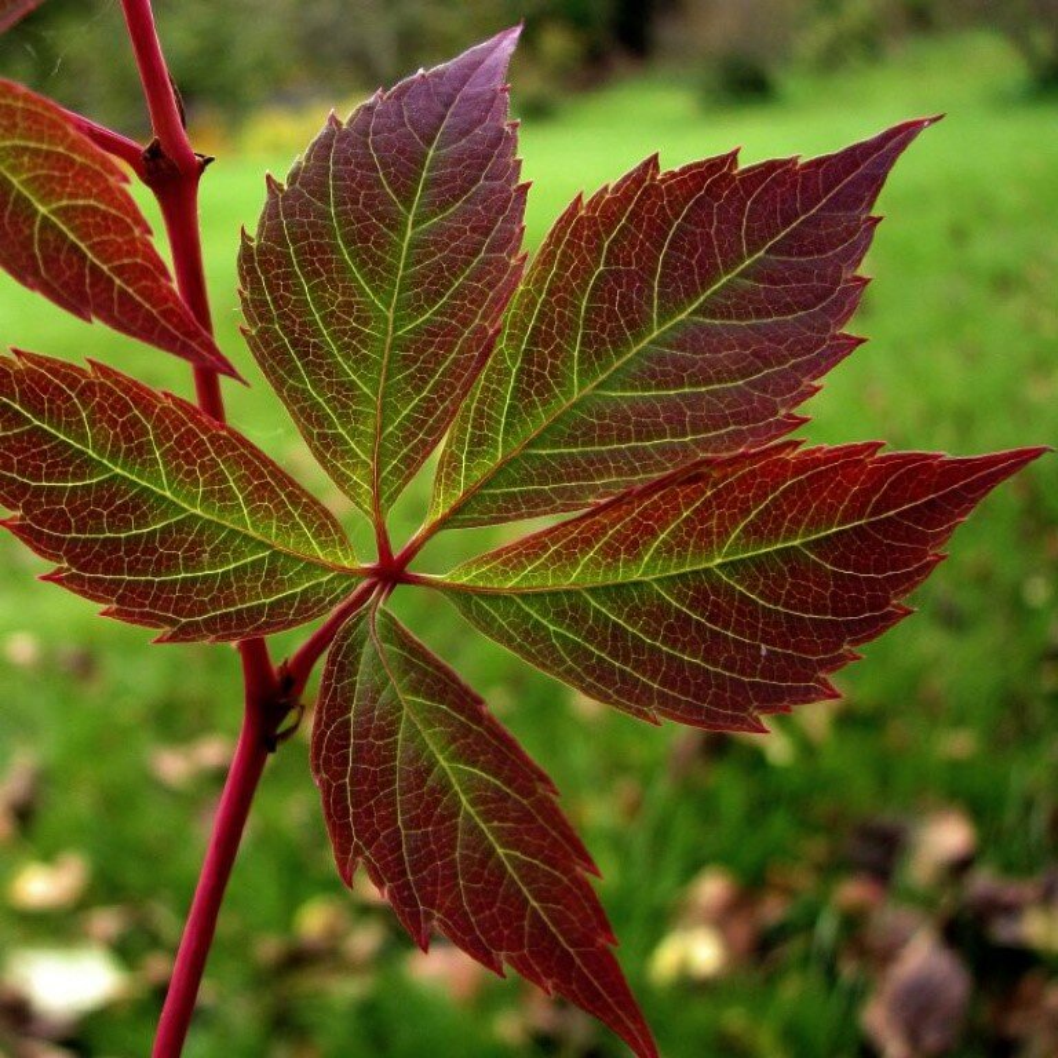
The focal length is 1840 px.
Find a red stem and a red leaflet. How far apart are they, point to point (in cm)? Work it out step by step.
Red stem: at (324, 638), depth ≈ 27.7 cm
Red leaflet: at (728, 577), depth ≈ 27.1 cm
Gap across the image ≈ 6.1 cm
Depth gap = 27.7 − 27.1 = 0.6 cm
Distance = √(gap across the image² + depth gap²) = √(6.1² + 0.6²) = 6.1 cm
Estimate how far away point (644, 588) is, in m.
0.275
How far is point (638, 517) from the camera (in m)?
0.275
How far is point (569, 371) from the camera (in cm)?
27.1
